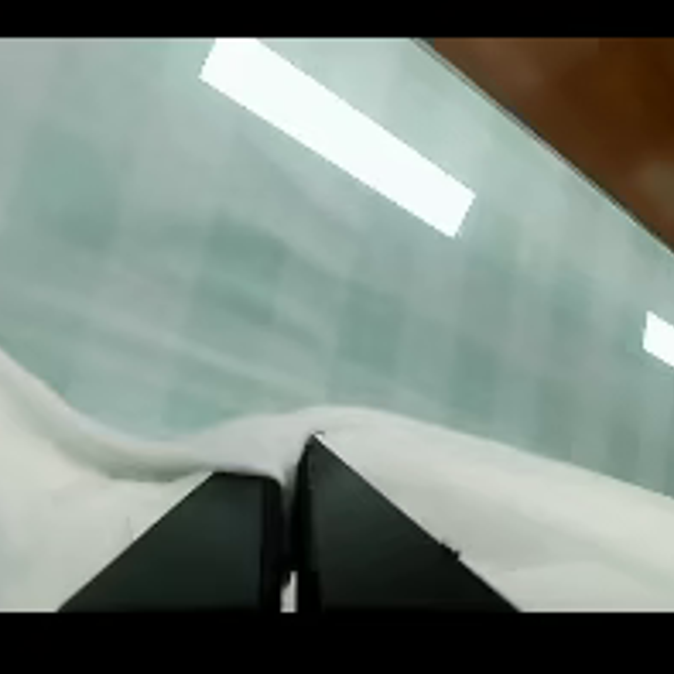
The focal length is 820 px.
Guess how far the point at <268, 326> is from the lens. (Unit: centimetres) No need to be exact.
34 cm.
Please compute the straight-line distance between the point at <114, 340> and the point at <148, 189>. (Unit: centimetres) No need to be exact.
6 cm.
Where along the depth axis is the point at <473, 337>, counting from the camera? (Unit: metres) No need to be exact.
0.43 m.
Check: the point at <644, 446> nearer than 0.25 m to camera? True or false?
False.
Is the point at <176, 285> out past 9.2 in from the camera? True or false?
True.
